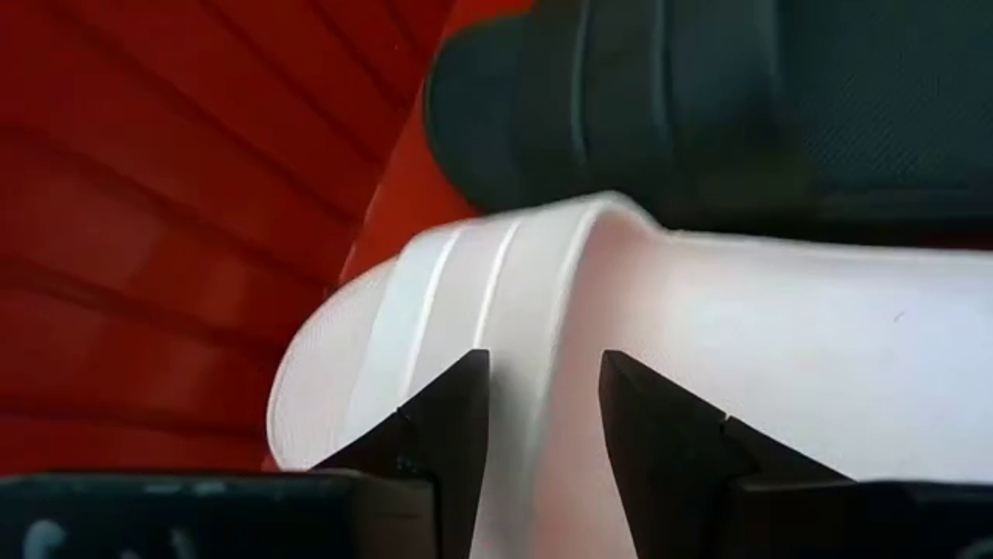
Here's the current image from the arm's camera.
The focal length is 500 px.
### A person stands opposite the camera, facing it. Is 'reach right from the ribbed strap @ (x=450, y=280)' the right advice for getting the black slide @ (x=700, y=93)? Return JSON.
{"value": "no"}

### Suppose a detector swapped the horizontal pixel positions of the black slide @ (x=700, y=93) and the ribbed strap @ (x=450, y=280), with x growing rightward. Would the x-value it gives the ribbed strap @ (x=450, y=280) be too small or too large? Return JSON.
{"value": "too large"}

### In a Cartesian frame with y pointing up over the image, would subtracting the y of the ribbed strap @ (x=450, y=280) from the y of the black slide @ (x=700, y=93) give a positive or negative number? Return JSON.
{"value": "positive"}

